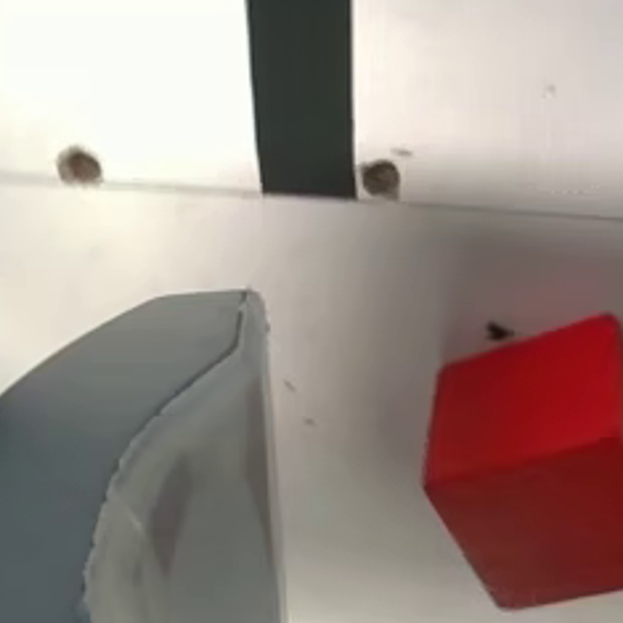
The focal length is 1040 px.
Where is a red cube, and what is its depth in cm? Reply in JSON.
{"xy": [552, 473], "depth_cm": 19.7}
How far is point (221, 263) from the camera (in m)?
0.230
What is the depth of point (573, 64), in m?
0.186
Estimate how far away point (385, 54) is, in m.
0.192
